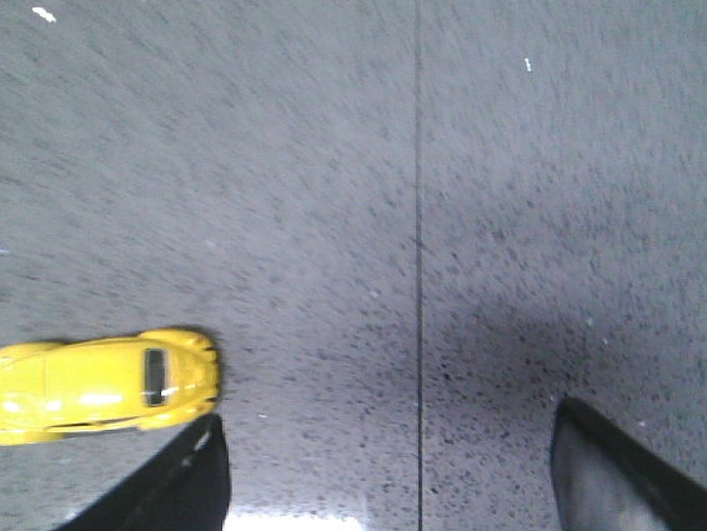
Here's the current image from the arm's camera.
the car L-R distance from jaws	Left: 10.9 centimeters.
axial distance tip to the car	14.6 centimeters.
